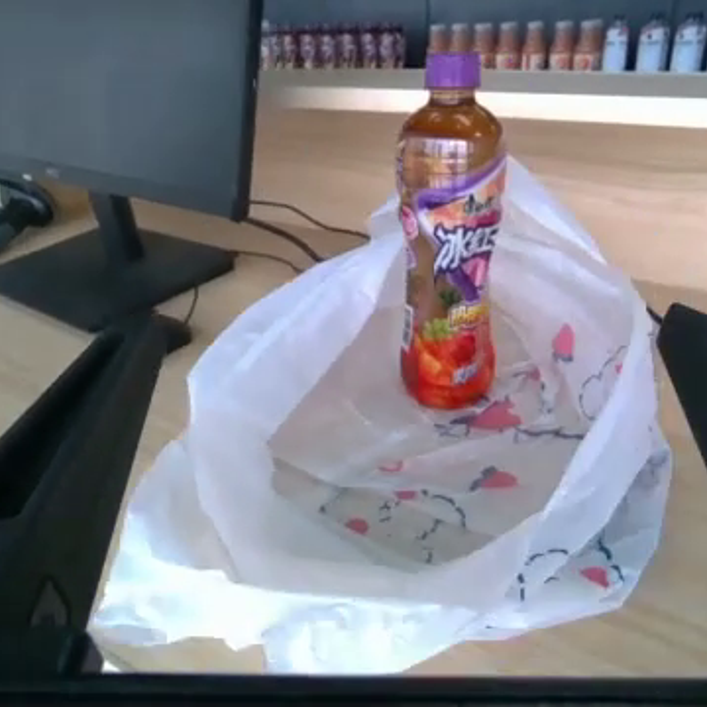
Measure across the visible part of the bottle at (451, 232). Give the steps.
Actual span ≈ 20.8 cm
Endpoints: (451, 54), (451, 407)
Apparent span = 407 - 54 = 353 px
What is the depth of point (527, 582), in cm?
25.5
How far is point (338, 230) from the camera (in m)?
0.729
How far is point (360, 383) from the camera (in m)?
0.438
